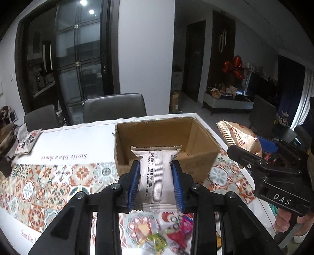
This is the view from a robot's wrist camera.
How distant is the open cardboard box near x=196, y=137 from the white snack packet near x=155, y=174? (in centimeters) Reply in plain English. Straight line: 28.3 cm.
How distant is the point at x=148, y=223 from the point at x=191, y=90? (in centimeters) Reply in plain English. Straight line: 314.2 cm.
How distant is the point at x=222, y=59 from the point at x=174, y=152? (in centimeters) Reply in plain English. Straight line: 267.2 cm.
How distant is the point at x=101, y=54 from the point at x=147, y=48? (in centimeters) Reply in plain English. Straight line: 50.7 cm.
